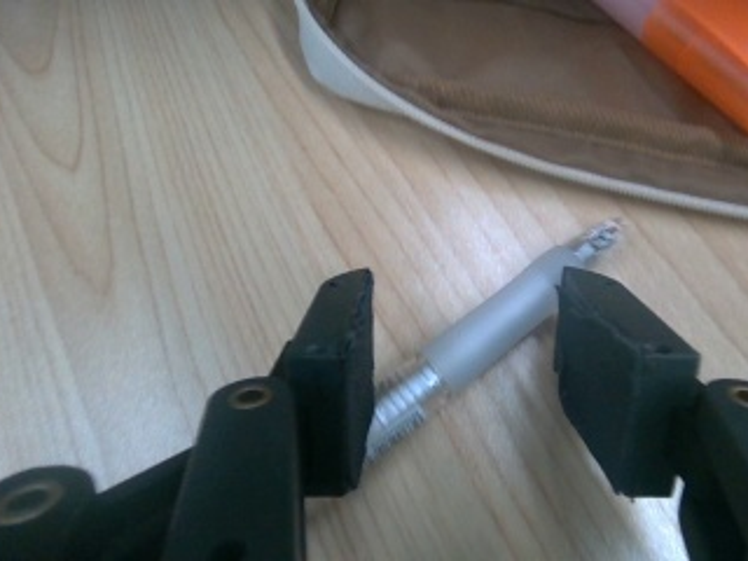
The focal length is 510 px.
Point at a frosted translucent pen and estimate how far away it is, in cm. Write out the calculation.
Pixel: (468, 347)
Edges: (469, 313), (503, 355)
Size in pixels = √((503 - 469)² + (355 - 313)²) = 54 px
Physical size ≈ 1.1 cm
Depth = focal length · physical size / size in pixels = 510 · 1.1 / 54 = 10.4 cm
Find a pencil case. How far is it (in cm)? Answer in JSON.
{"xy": [520, 75], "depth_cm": 13.3}
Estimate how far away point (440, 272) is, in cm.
12.0
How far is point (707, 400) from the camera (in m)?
0.066
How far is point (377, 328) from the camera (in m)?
0.116
